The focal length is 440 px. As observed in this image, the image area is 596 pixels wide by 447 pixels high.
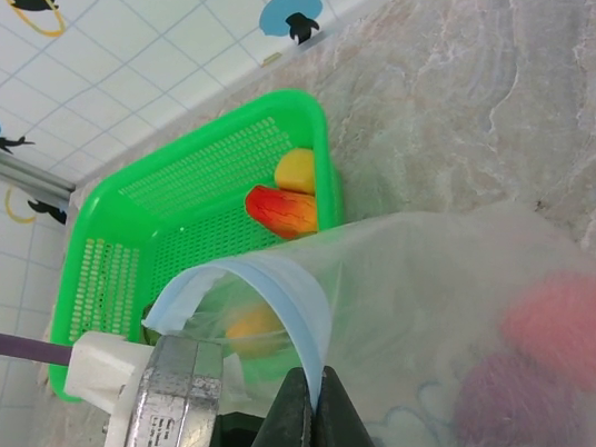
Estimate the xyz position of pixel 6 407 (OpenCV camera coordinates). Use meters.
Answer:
(-0.452, 0.285, 0.665)

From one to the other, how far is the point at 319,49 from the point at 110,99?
34.4 cm

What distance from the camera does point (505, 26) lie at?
1.365 ft

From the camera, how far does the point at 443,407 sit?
303mm

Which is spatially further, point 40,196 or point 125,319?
point 40,196

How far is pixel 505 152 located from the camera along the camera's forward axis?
37.3 cm

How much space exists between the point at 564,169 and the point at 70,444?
25.79 inches

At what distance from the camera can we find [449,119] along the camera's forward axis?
1.363ft

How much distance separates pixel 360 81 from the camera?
498 mm

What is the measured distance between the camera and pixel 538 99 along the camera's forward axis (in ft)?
1.223

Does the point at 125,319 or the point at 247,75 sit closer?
the point at 125,319

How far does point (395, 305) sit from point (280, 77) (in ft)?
1.224

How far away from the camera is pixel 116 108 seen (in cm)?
70.0

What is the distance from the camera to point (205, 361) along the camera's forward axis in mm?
139

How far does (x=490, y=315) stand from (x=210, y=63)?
516 millimetres

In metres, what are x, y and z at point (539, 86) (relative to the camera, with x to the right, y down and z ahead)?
(0.211, -0.120, 0.377)

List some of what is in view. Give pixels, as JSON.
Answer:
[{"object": "stiffer zipper", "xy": [278, 288]}]

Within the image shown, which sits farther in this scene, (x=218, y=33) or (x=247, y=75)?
(x=247, y=75)
